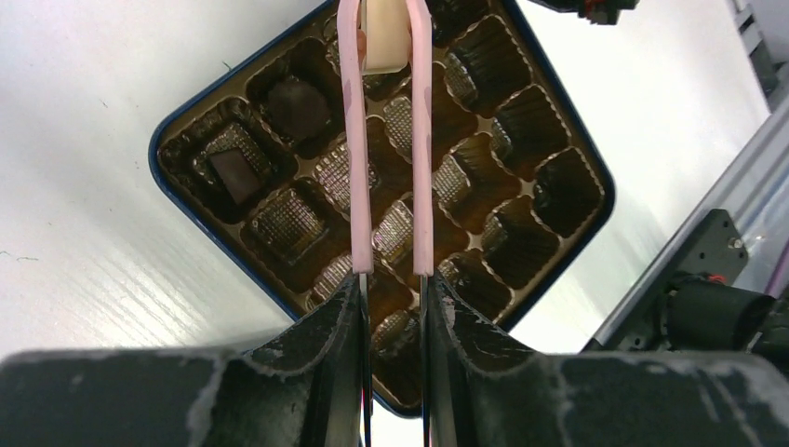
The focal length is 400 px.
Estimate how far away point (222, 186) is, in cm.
18.5
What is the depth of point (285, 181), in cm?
18.3
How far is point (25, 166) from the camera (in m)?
0.18
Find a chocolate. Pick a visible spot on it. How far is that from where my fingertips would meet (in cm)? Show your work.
Where the fingertips would meet: pixel (395, 275), depth ≈ 14.9 cm
Chocolate: pixel (297, 104), depth ≈ 20.0 cm
Ahead = object depth − fingertip depth = 20.0 − 14.9 = 5.1 cm
Right of the fingertips ≈ -5.0 cm
Down from the fingertips ≈ -7.9 cm
Total distance = √(ahead² + right² + down²) = √(5.1² + (-5.0)² + (-7.9)²) = 10.6 cm
